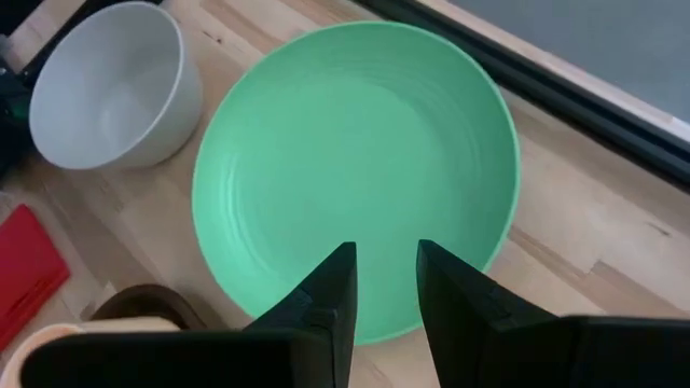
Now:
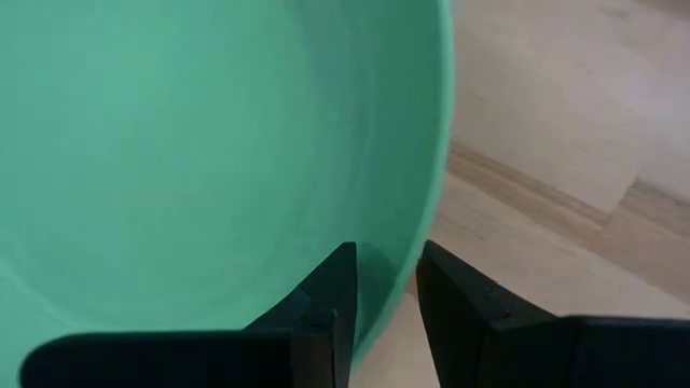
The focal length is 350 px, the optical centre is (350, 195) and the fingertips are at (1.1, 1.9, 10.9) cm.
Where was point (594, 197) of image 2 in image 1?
[578, 264]
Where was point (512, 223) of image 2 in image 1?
[537, 268]
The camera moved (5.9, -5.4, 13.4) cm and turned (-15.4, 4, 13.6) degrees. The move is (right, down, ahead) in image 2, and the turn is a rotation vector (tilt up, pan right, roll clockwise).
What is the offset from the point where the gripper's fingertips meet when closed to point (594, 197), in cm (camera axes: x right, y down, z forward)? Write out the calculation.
In image 1: (578, 264)
Lens distortion: small
Without the rotation = (578, 264) rotated by (15.4, -4, -13.6) degrees = (544, 118)
Shift in y = 118 − 197 = -79 px
Pixels from centre = 118 − 195 = -77 px
Depth = (focal length × move down − pixels from centre × move ahead) ÷ shift = (350 × (-5.4) − (-77) × 13.4) ÷ (-79) = (-1890 − (-1031.8)) ÷ (-79) = -858.2 ÷ (-79) = 10.9 cm
Right of the camera = (x − centre x) × depth ÷ focal length = (594 − 350) × 10.9 ÷ 350 = 7.6 cm
Down from the camera = (y − centre y) × depth ÷ focal length = (197 − 195) × 10.9 ÷ 350 = 0.1 cm
From the fingertips = (right, down, depth) − fingertips = (7.6, 0.1, 10.9) − (1.1, 1.9, 10.9) = (6.5, -1.8, 0.0) cm
Between the fingers? no
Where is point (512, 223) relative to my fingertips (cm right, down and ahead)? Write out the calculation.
In image 1: (537, 268)
Lens distortion: small
Without the rotation = (537, 268) rotated by (15.4, -4, -13.6) degrees = (507, 132)
Shift in y = 132 − 223 = -91 px
Pixels from centre = 132 − 195 = -63 px
Depth = (focal length × move down − pixels from centre × move ahead) ÷ shift = (350 × (-5.4) − (-63) × 13.4) ÷ (-91) = (-1890 − (-844.2)) ÷ (-91) = -1045.8 ÷ (-91) = 11.5 cm
Right of the camera = (x − centre x) × depth ÷ focal length = (512 − 350) × 11.5 ÷ 350 = 5.3 cm
Down from the camera = (y − centre y) × depth ÷ focal length = (223 − 195) × 11.5 ÷ 350 = 0.9 cm
From the fingertips = (right, down, depth) − fingertips = (5.3, 0.9, 11.5) − (1.1, 1.9, 10.9) = (4.2, -1.0, 0.6) cm
Between the fingers? maybe
